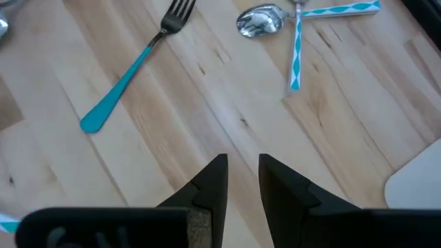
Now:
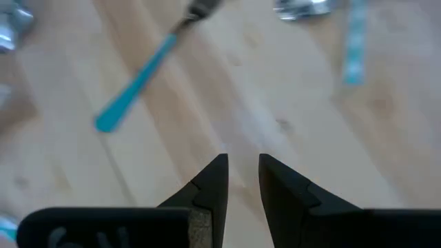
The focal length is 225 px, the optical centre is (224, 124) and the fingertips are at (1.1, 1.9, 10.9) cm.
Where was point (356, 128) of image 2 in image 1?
[301, 125]
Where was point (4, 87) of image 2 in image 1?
out of view
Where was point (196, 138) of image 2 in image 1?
[173, 136]
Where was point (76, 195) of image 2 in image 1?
[68, 194]
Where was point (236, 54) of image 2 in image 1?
[204, 64]
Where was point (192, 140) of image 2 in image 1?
[170, 137]
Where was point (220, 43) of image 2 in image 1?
[190, 55]
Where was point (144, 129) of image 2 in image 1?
[126, 129]
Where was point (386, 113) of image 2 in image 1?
[323, 114]
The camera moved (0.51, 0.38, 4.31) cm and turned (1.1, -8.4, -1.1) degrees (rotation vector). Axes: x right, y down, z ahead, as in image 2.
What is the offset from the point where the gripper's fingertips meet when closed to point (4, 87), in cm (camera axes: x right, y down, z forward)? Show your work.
In image 1: out of view, so can't triangulate
Depth ≈ 20.9 cm
Right of the camera ≈ -20.7 cm
Down from the camera ≈ -3.4 cm
Offset = (right, down, depth) − fingertips = (-20.7, -3.4, 20.9) − (1.1, 1.9, 10.9) = (-21.8, -5.3, 10.0) cm
Would closing now pinch that exact spot? no
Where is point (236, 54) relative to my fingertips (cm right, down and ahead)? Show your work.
In image 1: (204, 64)
Lens distortion: small
Without the rotation = (204, 64) rotated by (-1.1, 8.4, 1.1) degrees = (238, 69)
Parallax in y = 69 − 54 = 15 px
Pixels from centre = 69 − 124 = -55 px
Depth = (focal length × move down − pixels from centre × move ahead) ÷ parallax = (225 × 0.38 − (-55) × 4.31) ÷ 15 = (85.5 − (-237.05)) ÷ 15 = 322.55 ÷ 15 = 21.5 cm
Right of the camera = (x − centre x) × depth ÷ focal length = (236 − 224) × 21.5 ÷ 225 = 1.1 cm
Down from the camera = (y − centre y) × depth ÷ focal length = (54 − 124) × 21.5 ÷ 225 = -6.7 cm
Offset = (right, down, depth) − fingertips = (1.1, -6.7, 21.5) − (1.1, 1.9, 10.9) = (0.0, -8.6, 10.6) cm
Would closing now pinch that exact spot? no
